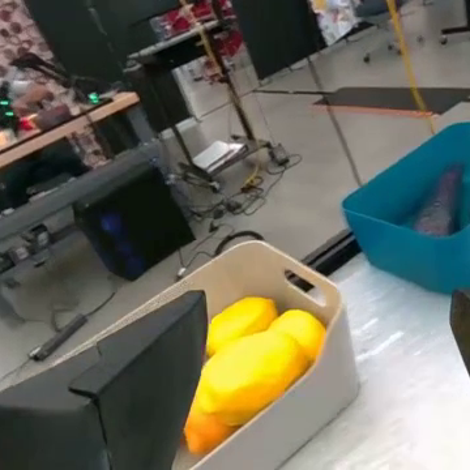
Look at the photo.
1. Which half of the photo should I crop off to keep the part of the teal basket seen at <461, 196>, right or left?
Left
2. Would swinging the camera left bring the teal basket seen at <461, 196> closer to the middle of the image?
No
